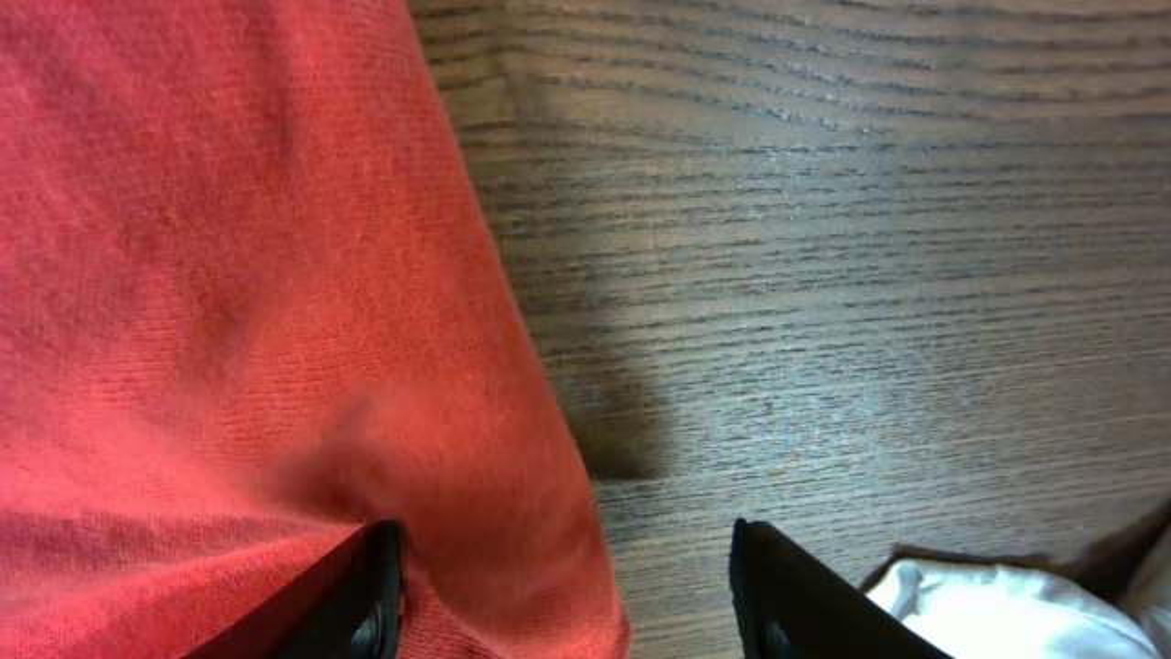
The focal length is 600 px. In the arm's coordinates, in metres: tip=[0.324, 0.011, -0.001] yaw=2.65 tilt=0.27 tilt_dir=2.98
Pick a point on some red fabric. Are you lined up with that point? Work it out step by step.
Red fabric: pixel (275, 387)
Where the gripper would land: (569, 520)
Offset right in the image ~ -0.042 m
Offset up in the image ~ 0.028 m
Image right, in the arm's axes = (cos(yaw), sin(yaw)) = (cos(2.65), sin(2.65)) = (-0.882, 0.472)
Image up, in the arm's axes = (-sin(yaw), cos(yaw)) = (-0.472, -0.882)
Move = offset right * image right + offset up * image up = -0.042 * (-0.882, 0.472) + 0.028 * (-0.472, -0.882) = (0.024, -0.045) m
Goal = tip + move = (0.324, 0.011) + (0.024, -0.045) = (0.348, -0.034) m
Distance to move = sqrt(0.024**2 + (-0.045)**2) = 0.051 m
Lined up (within 0.02 m)? 0.051 >= 0.02, so no
